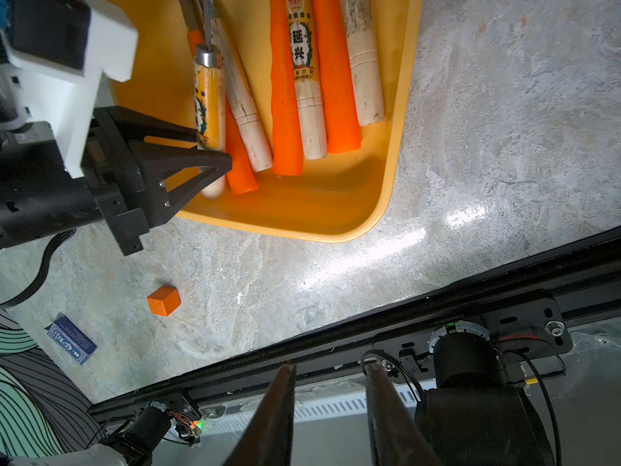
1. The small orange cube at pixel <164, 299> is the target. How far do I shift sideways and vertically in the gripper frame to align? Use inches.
9.5 in left, 6.8 in down
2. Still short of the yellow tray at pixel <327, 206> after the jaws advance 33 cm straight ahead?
no
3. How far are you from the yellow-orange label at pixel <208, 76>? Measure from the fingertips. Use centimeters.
22.0 cm
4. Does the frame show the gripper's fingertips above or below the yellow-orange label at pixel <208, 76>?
below
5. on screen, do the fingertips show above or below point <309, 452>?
above
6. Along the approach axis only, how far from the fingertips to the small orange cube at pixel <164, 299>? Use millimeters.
239 mm
